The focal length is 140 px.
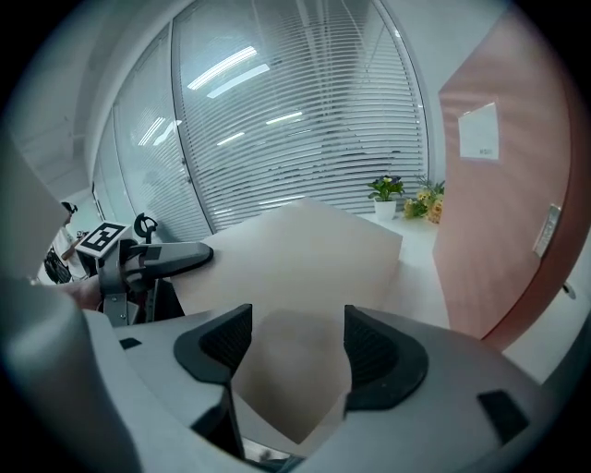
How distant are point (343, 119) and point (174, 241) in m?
1.35

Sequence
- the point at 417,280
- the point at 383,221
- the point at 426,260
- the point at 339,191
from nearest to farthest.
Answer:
1. the point at 417,280
2. the point at 426,260
3. the point at 383,221
4. the point at 339,191

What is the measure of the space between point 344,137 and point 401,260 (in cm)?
45.2

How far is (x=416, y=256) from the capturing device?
0.25 metres

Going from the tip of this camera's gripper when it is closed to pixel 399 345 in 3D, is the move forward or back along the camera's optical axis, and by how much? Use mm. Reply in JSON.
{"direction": "back", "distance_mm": 64}

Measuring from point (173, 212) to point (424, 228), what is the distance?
1312 mm

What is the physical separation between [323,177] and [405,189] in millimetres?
335

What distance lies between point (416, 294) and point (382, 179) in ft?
1.15

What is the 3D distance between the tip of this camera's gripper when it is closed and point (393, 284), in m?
0.21

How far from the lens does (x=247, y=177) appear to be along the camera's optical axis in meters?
0.57

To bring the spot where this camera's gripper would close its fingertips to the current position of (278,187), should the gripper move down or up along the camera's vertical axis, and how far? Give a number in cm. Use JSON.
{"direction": "up", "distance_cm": 26.2}

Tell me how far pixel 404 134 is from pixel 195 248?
0.69 meters

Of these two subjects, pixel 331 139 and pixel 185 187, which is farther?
pixel 185 187

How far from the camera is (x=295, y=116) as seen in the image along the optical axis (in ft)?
1.39

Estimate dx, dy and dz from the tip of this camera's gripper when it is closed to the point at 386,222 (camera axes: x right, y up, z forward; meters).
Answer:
(0.303, 0.104, 0.309)

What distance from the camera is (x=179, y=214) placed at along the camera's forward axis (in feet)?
2.49

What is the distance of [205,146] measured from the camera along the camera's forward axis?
1.750ft

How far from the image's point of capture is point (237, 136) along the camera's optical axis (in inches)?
19.38

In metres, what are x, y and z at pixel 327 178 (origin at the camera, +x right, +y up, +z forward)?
(0.118, 0.228, 0.510)

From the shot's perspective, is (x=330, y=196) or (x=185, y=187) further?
(x=185, y=187)

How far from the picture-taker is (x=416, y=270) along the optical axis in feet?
0.72

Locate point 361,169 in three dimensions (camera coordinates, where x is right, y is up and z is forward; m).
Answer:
(0.242, 0.255, 0.467)

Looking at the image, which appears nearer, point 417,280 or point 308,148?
point 417,280

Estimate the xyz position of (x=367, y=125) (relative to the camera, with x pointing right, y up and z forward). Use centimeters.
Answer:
(25.5, 40.4, 39.0)

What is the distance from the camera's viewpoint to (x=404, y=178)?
44.1 cm

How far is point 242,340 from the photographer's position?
0.249 feet

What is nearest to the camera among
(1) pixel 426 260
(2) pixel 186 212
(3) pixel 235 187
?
(1) pixel 426 260
